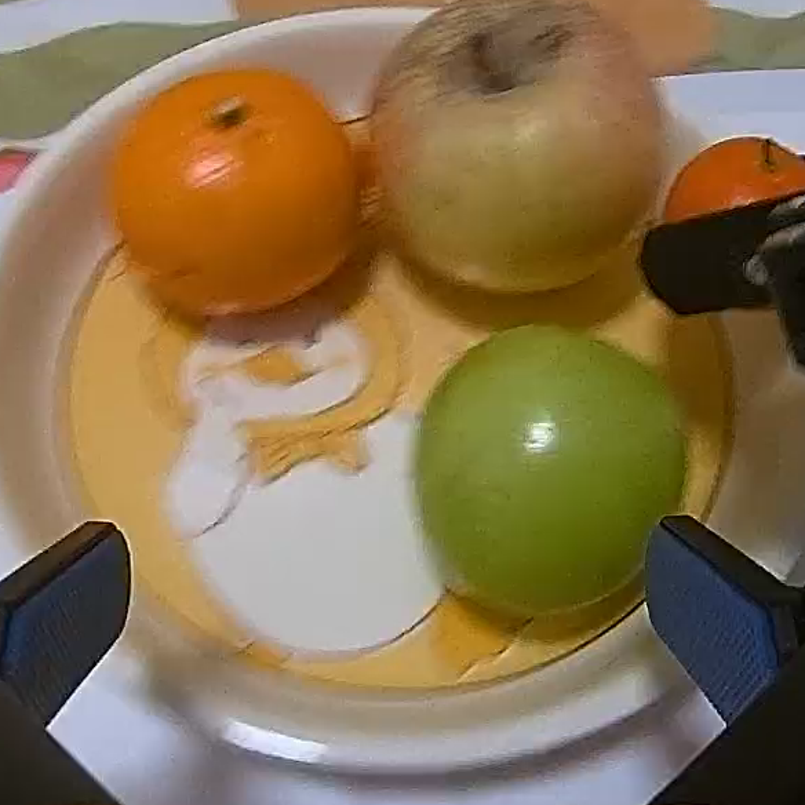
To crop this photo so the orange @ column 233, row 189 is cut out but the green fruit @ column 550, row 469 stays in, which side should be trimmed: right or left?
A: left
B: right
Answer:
A
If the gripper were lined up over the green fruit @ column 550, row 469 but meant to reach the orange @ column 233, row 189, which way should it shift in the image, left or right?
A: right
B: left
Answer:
B
